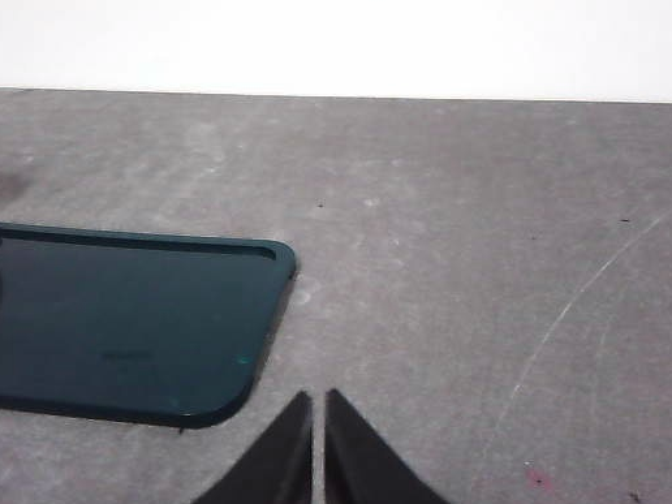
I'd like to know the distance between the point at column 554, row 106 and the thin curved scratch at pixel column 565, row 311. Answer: around 0.386 m
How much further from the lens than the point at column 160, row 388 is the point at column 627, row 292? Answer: around 0.074 m
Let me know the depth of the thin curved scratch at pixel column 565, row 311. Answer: around 0.347 m
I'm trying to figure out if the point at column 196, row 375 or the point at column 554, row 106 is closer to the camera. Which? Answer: the point at column 196, row 375
